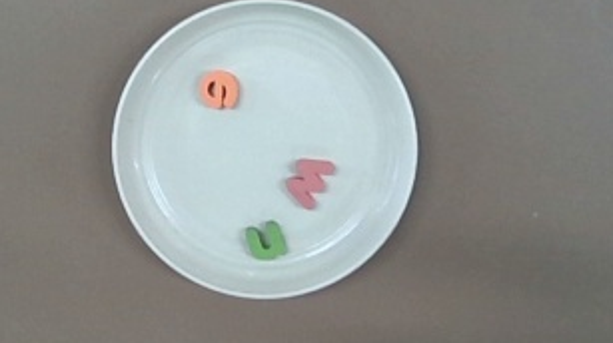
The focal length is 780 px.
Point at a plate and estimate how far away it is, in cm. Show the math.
Pixel: (206, 166)
Opposite edges: (112, 148), (416, 148)
Size in the image = 416 − 112 = 304 px
Real size ≈ 19.9 cm
Depth = focal length × real size ÷ size in the image = 780 × 19.9 ÷ 304 = 51.1 cm
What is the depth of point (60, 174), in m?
0.54
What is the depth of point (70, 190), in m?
0.54
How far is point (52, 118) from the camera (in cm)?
53.0
